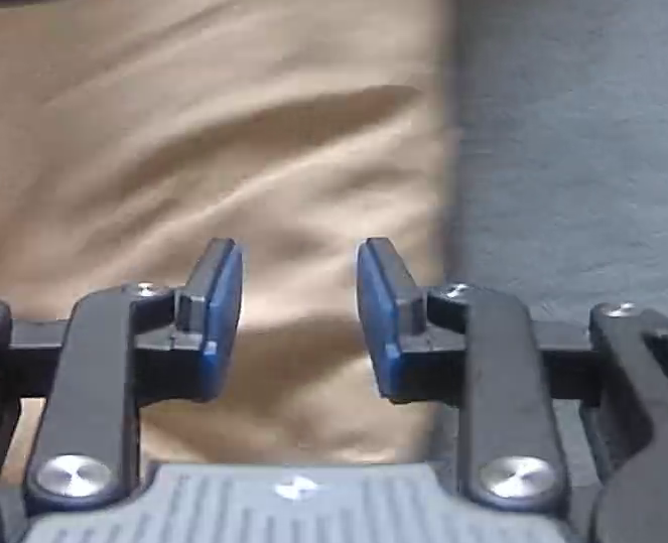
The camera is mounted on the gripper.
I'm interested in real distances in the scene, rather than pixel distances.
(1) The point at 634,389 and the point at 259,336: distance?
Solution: Approx. 0.163 meters.
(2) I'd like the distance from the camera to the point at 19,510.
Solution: Approx. 0.062 meters.
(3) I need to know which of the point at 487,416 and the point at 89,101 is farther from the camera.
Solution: The point at 89,101.
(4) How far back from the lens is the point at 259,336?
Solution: Approx. 0.231 meters.
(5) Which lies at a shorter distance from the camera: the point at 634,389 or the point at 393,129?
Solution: The point at 634,389.
